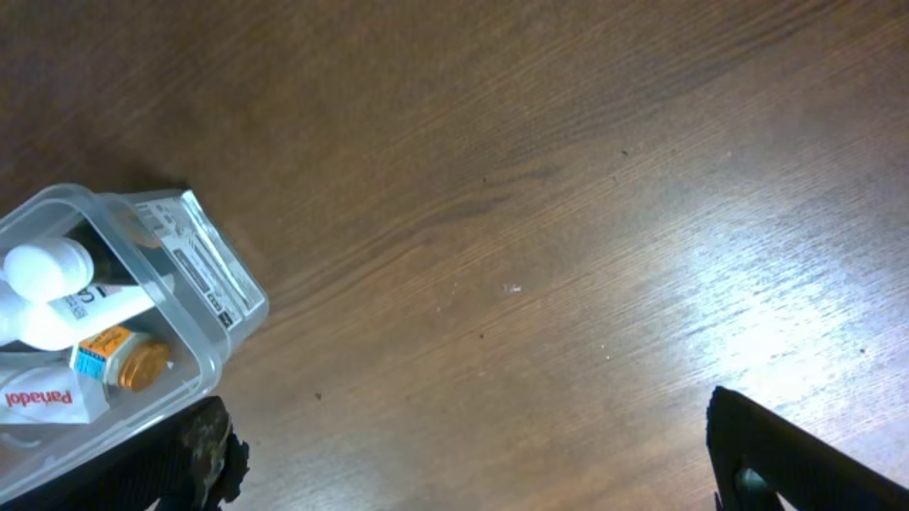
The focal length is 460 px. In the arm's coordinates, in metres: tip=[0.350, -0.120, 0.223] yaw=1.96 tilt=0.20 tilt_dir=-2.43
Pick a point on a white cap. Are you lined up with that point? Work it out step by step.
White cap: pixel (49, 267)
Spot straight below the gripper: (473, 223)
Offset right in the image ≈ -0.204 m
Offset up in the image ≈ -0.005 m
Image right, in the arm's axes = (cos(yaw), sin(yaw)) = (cos(1.96), sin(1.96)) = (-0.379, 0.925)
Image up, in the arm's axes = (-sin(yaw), cos(yaw)) = (-0.925, -0.379)
Move = offset right × image right + offset up × image up = -0.204 × (-0.379, 0.925) + (-0.005) × (-0.925, -0.379) = (0.082, -0.187) m
Goal = tip + move = (0.350, -0.120) + (0.082, -0.187) = (0.432, -0.307) m
Length of the move = √(0.082² + (-0.187)²) = 0.204 m
Lined up (within 0.02 m)? 0.204 ≥ 0.02, so no
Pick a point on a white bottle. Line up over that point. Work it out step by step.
White bottle: pixel (49, 325)
Spot straight below the gripper: (473, 223)
Offset right in the image ≈ -0.228 m
Offset up in the image ≈ -0.043 m
Image right, in the arm's axes = (cos(yaw), sin(yaw)) = (cos(1.96), sin(1.96)) = (-0.379, 0.925)
Image up, in the arm's axes = (-sin(yaw), cos(yaw)) = (-0.925, -0.379)
Move = offset right × image right + offset up × image up = -0.228 × (-0.379, 0.925) + (-0.043) × (-0.925, -0.379) = (0.126, -0.195) m
Goal = tip + move = (0.350, -0.120) + (0.126, -0.195) = (0.476, -0.315) m
Length of the move = √(0.126² + (-0.195)²) = 0.232 m
Lined up already (within 0.02 m)? 0.232 ≥ 0.02, so no
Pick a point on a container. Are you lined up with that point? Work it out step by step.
Container: pixel (152, 226)
Spot straight below the gripper: (473, 223)
Offset right in the image ≈ -0.184 m
Offset up in the image ≈ 0.007 m
Image right, in the arm's axes = (cos(yaw), sin(yaw)) = (cos(1.96), sin(1.96)) = (-0.379, 0.925)
Image up, in the arm's axes = (-sin(yaw), cos(yaw)) = (-0.925, -0.379)
Move = offset right × image right + offset up × image up = -0.184 × (-0.379, 0.925) + 0.007 × (-0.925, -0.379) = (0.063, -0.173) m
Goal = tip + move = (0.350, -0.120) + (0.063, -0.173) = (0.413, -0.293) m
Length of the move = √(0.063² + (-0.173)²) = 0.184 m
Lined up (within 0.02 m)? 0.184 ≥ 0.02, so no
